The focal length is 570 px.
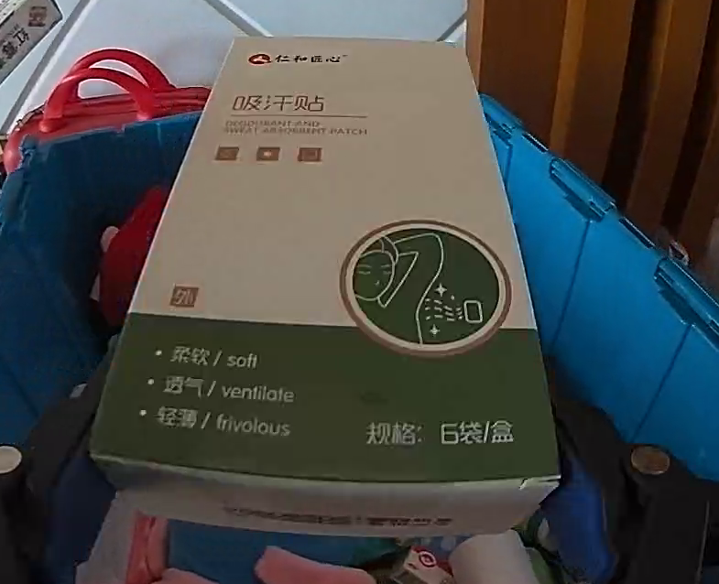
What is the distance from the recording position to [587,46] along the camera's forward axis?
0.626 meters

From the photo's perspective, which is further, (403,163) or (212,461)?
(403,163)

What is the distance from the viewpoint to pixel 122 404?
3.53 inches

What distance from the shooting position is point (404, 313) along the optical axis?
104mm

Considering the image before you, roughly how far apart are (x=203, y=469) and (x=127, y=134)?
435mm

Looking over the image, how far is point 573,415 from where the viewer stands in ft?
0.314

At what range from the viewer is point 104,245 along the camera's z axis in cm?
44.8

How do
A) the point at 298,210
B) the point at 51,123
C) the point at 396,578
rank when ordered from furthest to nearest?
the point at 51,123, the point at 396,578, the point at 298,210

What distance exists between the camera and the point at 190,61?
27.86 inches

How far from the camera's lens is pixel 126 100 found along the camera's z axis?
0.624 metres

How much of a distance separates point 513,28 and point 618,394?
498 millimetres

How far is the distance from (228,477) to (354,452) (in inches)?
0.80

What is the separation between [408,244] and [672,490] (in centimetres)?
6.9

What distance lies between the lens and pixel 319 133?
13.7 cm

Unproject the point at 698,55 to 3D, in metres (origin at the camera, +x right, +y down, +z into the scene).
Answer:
(0.499, -0.316, 0.655)

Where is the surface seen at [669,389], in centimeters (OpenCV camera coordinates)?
(18.0, 6.3, 29.1)

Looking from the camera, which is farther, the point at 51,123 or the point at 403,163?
the point at 51,123

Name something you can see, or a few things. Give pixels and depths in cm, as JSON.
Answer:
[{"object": "crate", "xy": [644, 275], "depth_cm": 30.3}, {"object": "wide white-and-green box", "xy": [332, 275], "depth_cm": 10.8}]
